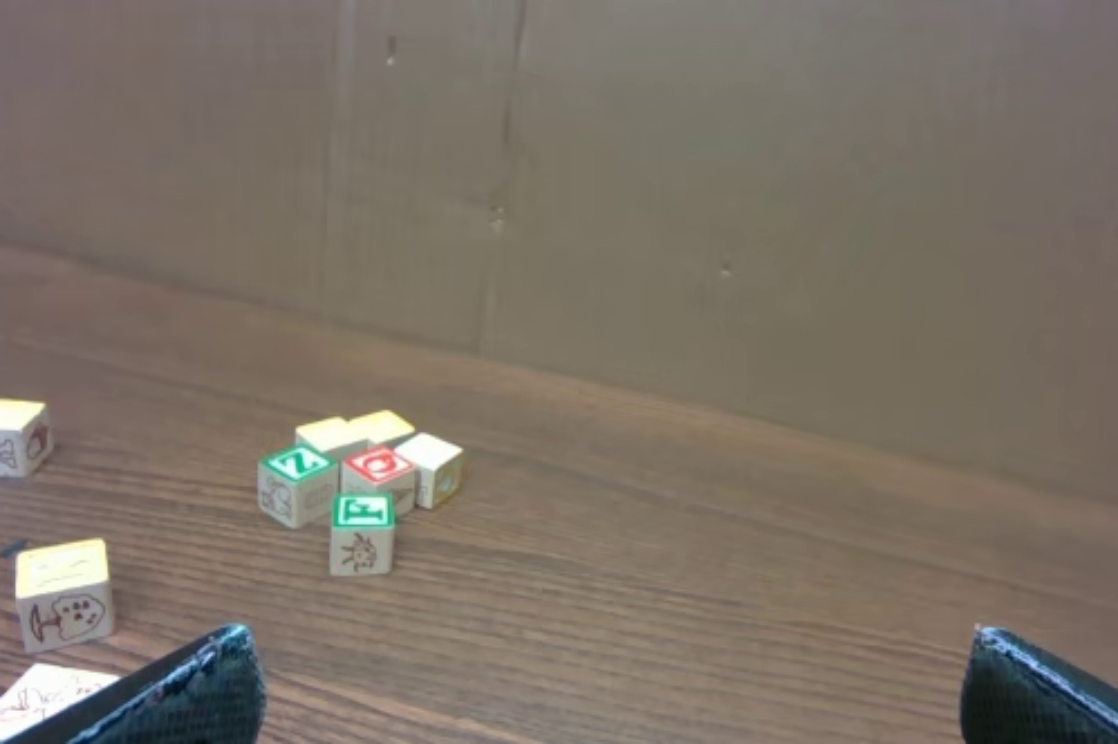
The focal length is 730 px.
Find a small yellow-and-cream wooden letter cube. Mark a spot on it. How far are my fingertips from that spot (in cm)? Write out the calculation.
Where the fingertips would meet: pixel (606, 667), depth ≈ 9.5 cm
Small yellow-and-cream wooden letter cube: pixel (63, 574), depth ≈ 29.5 cm
Forward = object depth - fingertip depth = 29.5 - 9.5 = 20.0 cm
Right of the fingertips ≈ -22.3 cm
Down from the fingertips ≈ 3.7 cm
Total distance = √(forward² + right² + down²) = √(20.0² + (-22.3)² + 3.7²) = 30.2 cm
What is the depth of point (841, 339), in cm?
59.8
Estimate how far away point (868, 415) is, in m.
0.619
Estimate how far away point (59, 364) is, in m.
0.504
